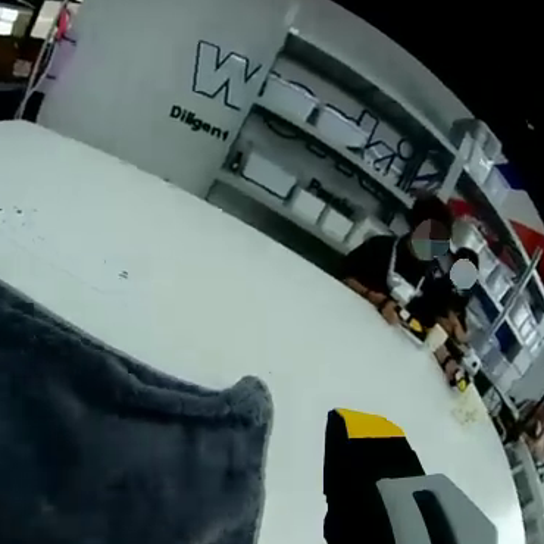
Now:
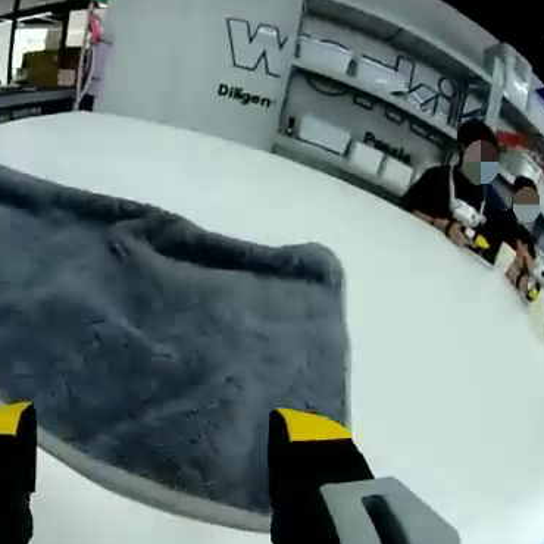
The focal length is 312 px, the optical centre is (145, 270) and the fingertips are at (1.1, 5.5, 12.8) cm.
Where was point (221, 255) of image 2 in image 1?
[150, 410]
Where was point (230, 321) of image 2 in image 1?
[146, 491]
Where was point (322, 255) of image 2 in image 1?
[255, 397]
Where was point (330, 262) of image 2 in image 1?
[260, 404]
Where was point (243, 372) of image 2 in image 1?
out of view
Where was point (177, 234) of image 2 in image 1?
[105, 387]
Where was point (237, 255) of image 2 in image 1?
[167, 409]
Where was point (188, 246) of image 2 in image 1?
[116, 402]
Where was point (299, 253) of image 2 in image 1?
[231, 401]
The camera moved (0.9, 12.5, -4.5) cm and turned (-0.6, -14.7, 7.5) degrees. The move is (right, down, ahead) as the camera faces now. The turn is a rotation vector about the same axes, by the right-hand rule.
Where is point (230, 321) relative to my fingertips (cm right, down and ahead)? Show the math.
In image 1: (146, 491)
Lens distortion: too large to triangulate
Depth by eye ≈ 22.9 cm
Right of the camera ≈ 6.5 cm
Down from the camera ≈ 3.9 cm
From the fingertips = (right, down, depth) - fingertips = (6.5, 3.9, 22.9) - (1.1, 5.5, 12.8) = (5.4, -1.6, 10.1) cm
Would the fingertips close on that exact spot? no
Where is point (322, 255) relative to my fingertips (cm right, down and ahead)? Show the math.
In image 1: (255, 397)
Lens distortion: too large to triangulate
Depth by eye ≈ 29.4 cm
Right of the camera ≈ 18.9 cm
Down from the camera ≈ -1.6 cm
From the fingertips = (right, down, depth) - fingertips = (18.9, -1.6, 29.4) - (1.1, 5.5, 12.8) = (17.8, -7.1, 16.6) cm
Would the fingertips close on that exact spot? no
